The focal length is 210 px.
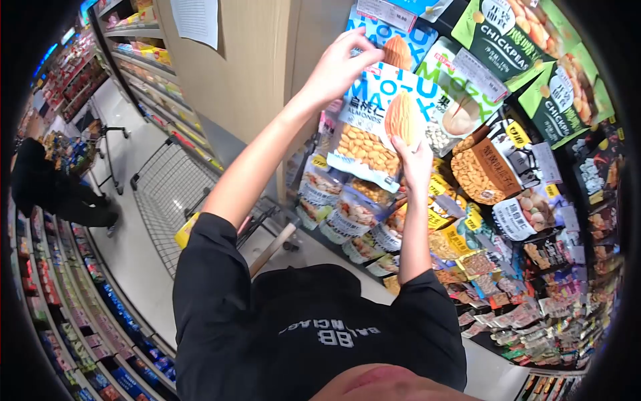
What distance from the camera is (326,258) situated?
5.284ft

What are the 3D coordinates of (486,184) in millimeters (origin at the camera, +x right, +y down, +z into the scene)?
(400, -61, 369)

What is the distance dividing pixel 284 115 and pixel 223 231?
0.587 feet

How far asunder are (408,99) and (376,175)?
17.2cm

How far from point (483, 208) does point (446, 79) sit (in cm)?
46.7

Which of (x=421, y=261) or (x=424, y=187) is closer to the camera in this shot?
(x=424, y=187)

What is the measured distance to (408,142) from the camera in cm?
33.9

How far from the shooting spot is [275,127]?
0.238 metres

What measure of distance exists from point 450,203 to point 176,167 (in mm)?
1318

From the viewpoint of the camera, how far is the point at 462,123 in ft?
1.041

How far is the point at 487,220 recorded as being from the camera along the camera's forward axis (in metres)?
0.517

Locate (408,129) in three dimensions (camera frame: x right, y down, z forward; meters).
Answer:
(0.161, -0.146, 0.329)

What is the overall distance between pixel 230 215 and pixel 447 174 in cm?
59.0

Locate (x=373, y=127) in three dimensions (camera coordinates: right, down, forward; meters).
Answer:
(0.101, -0.154, 0.357)

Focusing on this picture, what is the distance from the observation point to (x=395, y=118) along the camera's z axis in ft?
1.085

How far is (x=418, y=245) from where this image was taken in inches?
14.80

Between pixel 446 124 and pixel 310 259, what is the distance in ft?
4.525

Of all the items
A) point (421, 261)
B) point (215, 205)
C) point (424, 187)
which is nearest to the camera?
point (215, 205)

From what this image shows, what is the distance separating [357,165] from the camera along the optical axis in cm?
42.0

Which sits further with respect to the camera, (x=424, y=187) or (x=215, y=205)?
(x=424, y=187)

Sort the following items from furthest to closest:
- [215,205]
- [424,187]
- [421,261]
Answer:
1. [421,261]
2. [424,187]
3. [215,205]

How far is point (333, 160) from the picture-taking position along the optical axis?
0.439 metres
